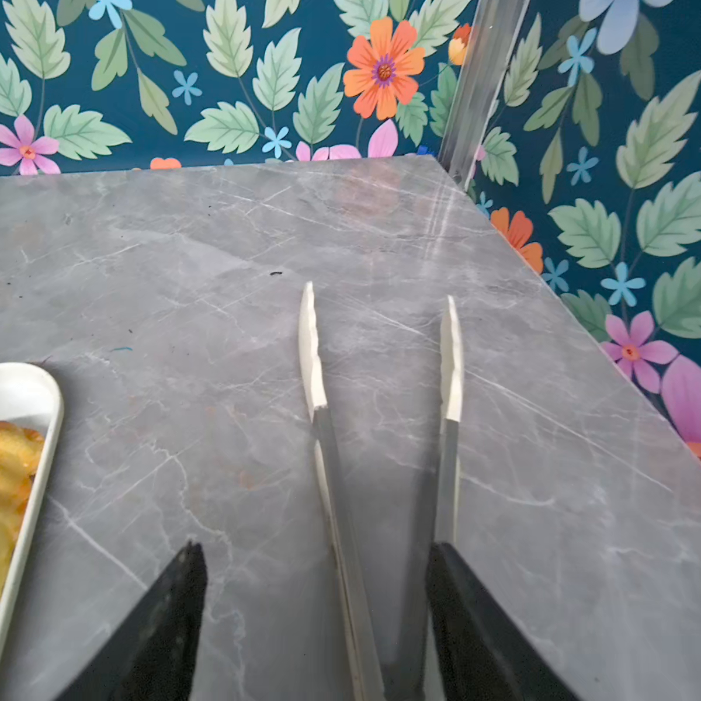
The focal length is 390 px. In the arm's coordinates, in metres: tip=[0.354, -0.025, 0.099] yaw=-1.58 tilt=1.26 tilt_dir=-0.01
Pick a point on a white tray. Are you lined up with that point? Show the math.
White tray: at (13, 392)
Where the gripper would land if lowered straight down: (304, 641)
Error right in the image ≈ -0.162 m
Error up in the image ≈ 0.104 m
Image right, in the arm's axes = (cos(yaw), sin(yaw)) = (cos(-1.58), sin(-1.58)) = (-0.009, -1.000)
Image up, in the arm's axes = (-sin(yaw), cos(yaw)) = (1.000, -0.009)
Move = error right × image right + error up × image up = -0.162 × (-0.009, -1.000) + 0.104 × (1.000, -0.009) = (0.105, 0.161) m
Goal = tip + move = (0.354, -0.025) + (0.105, 0.161) = (0.459, 0.136) m
Distance to move = √(0.105² + 0.161²) = 0.192 m
Lined up (within 0.02 m)? 0.192 ≥ 0.02, so no
